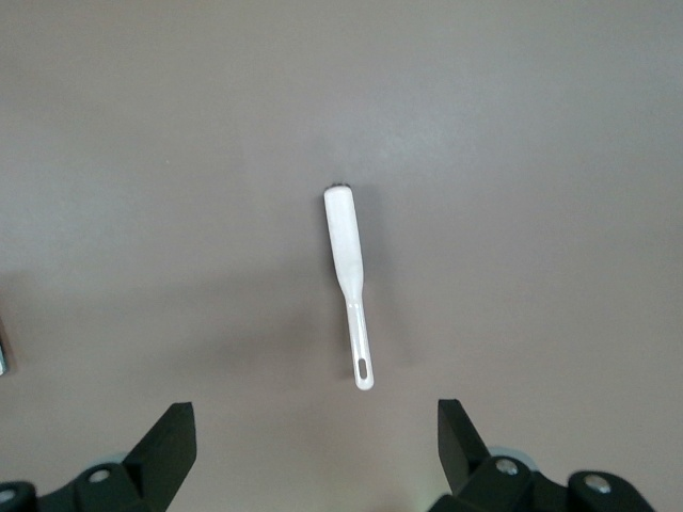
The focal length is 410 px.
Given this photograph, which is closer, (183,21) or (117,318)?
(183,21)

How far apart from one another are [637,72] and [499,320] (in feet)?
1.279

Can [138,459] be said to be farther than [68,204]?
No

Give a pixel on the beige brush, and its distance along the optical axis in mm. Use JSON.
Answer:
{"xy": [348, 283], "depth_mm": 573}

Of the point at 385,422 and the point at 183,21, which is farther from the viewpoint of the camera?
the point at 385,422

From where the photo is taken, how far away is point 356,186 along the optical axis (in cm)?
59.0

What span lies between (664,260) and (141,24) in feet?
2.672

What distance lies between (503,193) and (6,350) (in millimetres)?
792

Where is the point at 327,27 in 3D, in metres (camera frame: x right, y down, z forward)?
(-0.023, -0.311, 0.553)

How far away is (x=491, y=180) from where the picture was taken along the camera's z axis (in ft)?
1.919

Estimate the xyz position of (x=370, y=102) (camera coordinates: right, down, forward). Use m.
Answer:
(0.037, -0.214, 0.569)

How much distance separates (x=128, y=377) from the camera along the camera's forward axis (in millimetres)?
647

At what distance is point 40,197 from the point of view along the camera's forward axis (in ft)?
1.966

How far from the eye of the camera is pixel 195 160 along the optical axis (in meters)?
0.587

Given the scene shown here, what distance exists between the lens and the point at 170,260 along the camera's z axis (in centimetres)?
61.4

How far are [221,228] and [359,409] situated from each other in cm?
35.0

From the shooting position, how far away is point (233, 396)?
65.1 cm

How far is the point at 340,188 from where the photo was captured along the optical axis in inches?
22.15
